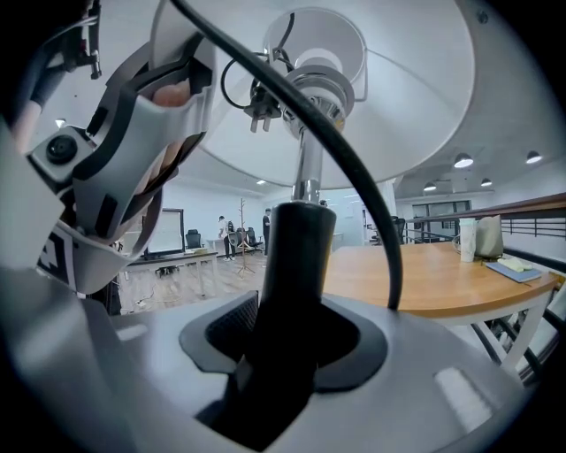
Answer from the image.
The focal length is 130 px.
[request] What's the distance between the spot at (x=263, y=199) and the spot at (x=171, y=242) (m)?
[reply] about 4.0 metres
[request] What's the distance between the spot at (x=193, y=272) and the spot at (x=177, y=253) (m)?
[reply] about 2.4 metres
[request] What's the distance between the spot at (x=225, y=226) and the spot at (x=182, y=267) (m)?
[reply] about 1.8 metres
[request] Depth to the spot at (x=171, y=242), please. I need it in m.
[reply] about 1.1 metres
